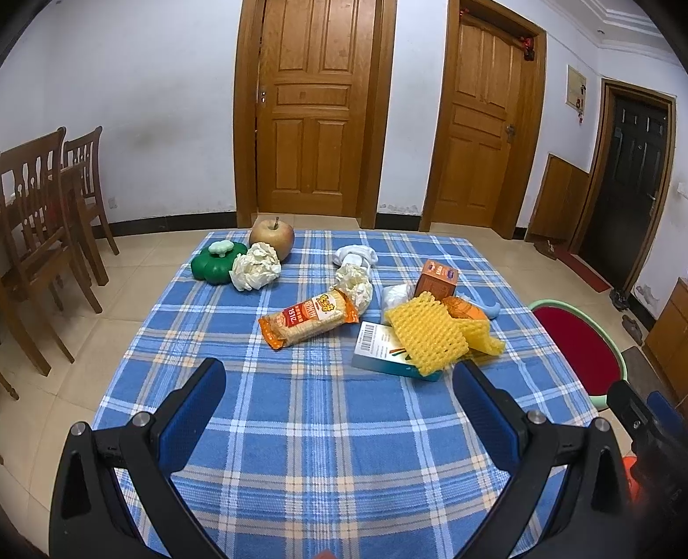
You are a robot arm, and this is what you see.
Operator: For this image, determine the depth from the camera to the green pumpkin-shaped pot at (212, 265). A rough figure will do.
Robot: 35 cm
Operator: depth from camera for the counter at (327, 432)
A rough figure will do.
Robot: 19 cm
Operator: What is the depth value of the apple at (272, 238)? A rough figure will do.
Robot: 38 cm
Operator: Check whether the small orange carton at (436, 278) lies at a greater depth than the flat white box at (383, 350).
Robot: Yes
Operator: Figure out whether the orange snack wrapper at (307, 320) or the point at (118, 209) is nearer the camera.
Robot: The orange snack wrapper at (307, 320)
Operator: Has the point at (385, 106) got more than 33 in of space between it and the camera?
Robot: Yes
